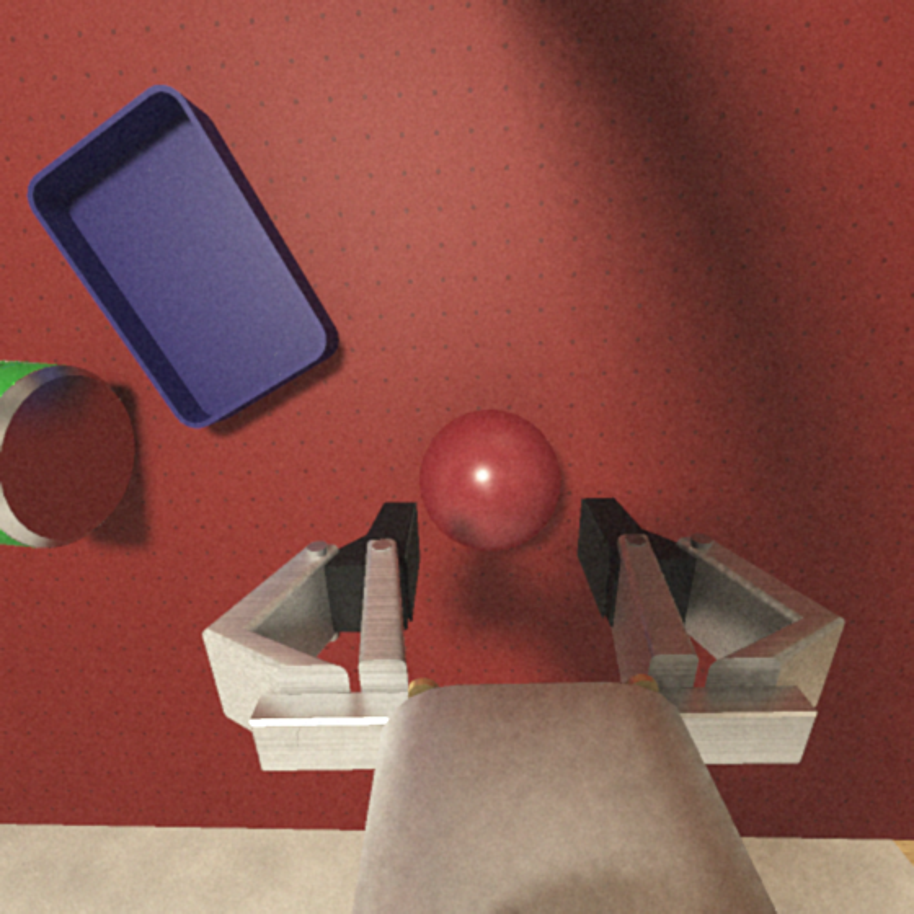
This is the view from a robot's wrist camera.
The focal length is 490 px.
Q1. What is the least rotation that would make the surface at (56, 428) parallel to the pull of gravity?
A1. 0°

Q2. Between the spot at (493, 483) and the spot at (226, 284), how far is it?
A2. 17.0cm

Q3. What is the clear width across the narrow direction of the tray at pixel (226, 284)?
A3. 8.4cm

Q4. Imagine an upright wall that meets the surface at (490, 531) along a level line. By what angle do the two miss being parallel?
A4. 65°

